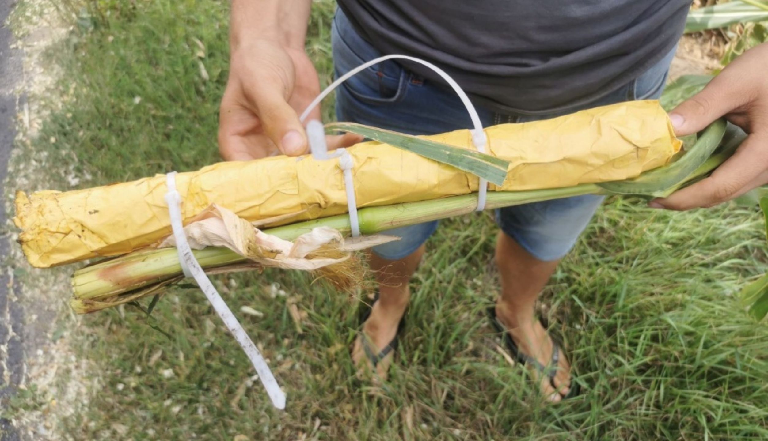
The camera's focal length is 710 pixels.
**Question:** Depth estimate for the white cable tie at pixel [216, 298], please.
**Answer:** 61.3 cm

**Question:** How much is the distance from the blue denim shorts at pixel [448, 113] to the yellow paper wrapping at pixel [322, 183]?
**Answer:** 20.2 cm

**Question:** How far do you reckon the bundle of stalks at pixel [385, 217] is from the flip flop at pixel [531, 359]?
**Answer:** 59.1 cm

**Question:** How far are the surface at [568, 63] and the white cable tie at pixel [216, 298] from each other?
**Answer:** 39.6 cm

**Question:** Please tell me whether the blue denim shorts at pixel [448, 113] or the flip flop at pixel [531, 359] is farther from the camera.
**Answer:** the flip flop

